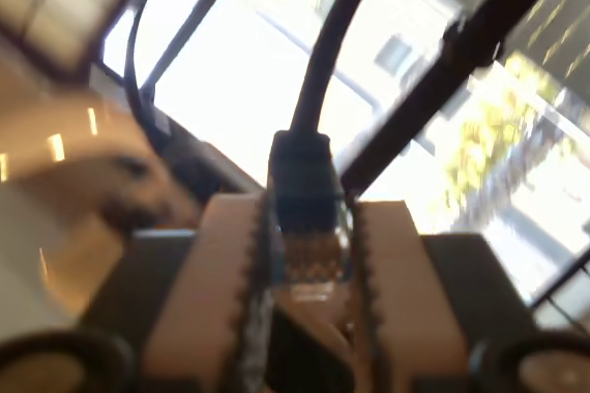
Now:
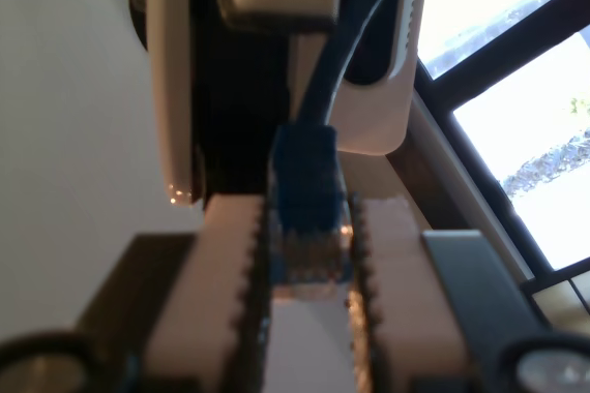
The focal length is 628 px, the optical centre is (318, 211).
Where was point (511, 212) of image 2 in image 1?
hidden
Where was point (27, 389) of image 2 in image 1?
on the gripper
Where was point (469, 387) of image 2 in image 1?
on the gripper
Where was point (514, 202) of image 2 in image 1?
hidden
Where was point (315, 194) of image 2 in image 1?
moved
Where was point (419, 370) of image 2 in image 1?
on the gripper
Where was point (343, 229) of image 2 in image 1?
moved
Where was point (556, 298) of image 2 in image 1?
hidden
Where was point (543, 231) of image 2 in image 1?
hidden
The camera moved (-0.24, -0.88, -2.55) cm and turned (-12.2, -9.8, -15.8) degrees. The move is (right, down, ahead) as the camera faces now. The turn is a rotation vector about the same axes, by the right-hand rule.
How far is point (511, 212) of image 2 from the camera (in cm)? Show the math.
Same point in image 1: hidden, so can't triangulate
Estimated depth ≈ 229.4 cm
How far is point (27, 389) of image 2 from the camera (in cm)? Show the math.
Same point in image 1: it moves with the camera, so can't triangulate
Estimated depth ≈ 7.0 cm
